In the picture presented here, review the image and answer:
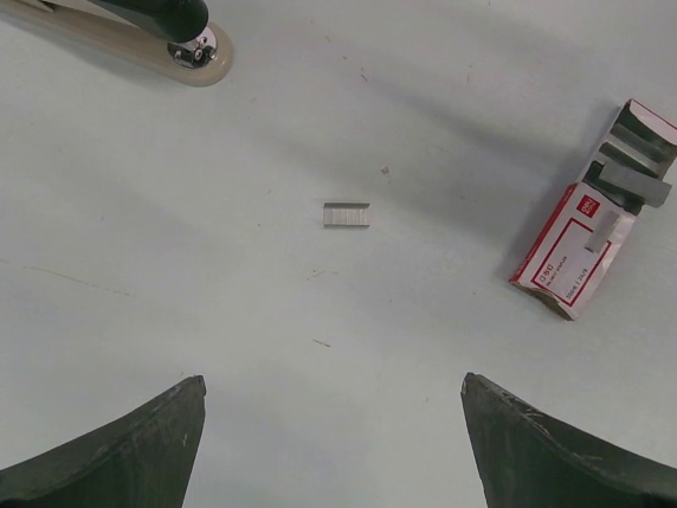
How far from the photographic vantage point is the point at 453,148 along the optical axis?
263mm

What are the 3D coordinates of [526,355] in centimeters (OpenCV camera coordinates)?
(10.5, 5.7, 25.7)

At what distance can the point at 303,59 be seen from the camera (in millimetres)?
266

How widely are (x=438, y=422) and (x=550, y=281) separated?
101mm

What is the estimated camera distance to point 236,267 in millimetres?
264

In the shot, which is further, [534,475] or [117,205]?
[117,205]

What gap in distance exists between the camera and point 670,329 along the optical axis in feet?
0.836

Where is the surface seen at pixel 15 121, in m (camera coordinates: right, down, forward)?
(-0.188, -0.077, 0.269)

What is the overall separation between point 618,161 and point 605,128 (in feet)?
0.067

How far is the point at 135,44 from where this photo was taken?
263 mm

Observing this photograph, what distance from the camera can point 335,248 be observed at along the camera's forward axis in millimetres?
263

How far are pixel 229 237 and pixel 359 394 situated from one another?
4.58 inches

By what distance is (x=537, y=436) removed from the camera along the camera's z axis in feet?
0.295

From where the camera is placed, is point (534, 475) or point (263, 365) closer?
point (534, 475)

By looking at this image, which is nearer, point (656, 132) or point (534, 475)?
point (534, 475)

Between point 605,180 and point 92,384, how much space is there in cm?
31.4

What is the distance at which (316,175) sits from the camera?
26.4cm

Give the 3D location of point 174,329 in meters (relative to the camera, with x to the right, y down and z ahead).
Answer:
(-0.094, 0.044, 0.264)

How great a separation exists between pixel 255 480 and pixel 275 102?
0.216 m

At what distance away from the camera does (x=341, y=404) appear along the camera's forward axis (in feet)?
0.855

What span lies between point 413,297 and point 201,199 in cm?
13.3
